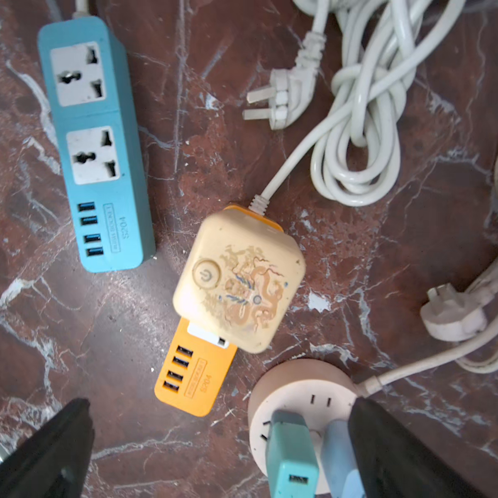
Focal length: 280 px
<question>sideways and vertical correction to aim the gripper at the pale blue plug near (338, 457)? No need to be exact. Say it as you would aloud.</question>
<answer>right eight centimetres, down twelve centimetres</answer>
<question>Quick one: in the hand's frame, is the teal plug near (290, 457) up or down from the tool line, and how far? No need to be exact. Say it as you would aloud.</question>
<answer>down eleven centimetres</answer>
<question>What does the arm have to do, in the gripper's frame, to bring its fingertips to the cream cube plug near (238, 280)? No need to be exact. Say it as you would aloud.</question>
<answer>right one centimetre, up one centimetre, forward six centimetres</answer>
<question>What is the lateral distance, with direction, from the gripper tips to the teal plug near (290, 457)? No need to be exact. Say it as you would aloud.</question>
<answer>right four centimetres</answer>
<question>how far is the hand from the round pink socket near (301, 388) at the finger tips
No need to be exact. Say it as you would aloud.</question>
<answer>fifteen centimetres</answer>
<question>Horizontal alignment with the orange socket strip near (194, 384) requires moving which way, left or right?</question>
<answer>left</answer>
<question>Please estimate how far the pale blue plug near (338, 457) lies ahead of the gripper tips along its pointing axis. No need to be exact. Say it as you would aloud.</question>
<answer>five centimetres</answer>
